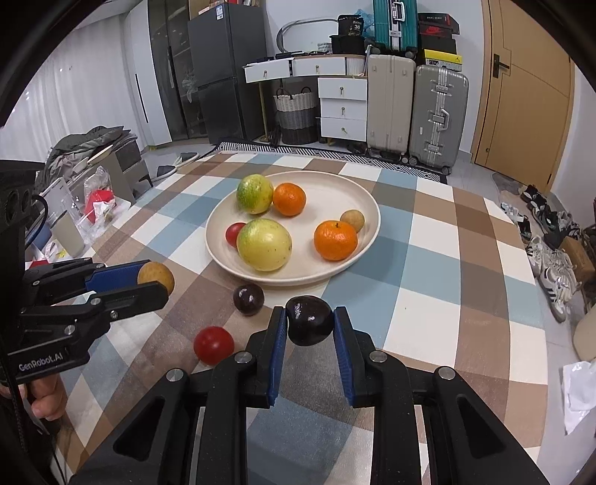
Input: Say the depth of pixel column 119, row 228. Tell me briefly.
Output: That's 346 mm.
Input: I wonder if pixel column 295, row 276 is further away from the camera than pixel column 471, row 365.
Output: yes
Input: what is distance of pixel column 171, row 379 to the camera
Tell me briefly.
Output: 61 mm, roughly.
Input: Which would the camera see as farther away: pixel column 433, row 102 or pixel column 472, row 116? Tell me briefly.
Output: Pixel column 472, row 116.
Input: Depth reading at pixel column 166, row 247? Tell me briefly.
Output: Looks like 291 mm.
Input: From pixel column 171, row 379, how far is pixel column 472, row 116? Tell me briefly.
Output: Somewhere around 2389 mm.
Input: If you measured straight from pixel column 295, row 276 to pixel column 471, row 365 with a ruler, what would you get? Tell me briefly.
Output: Best guess: 199 mm.
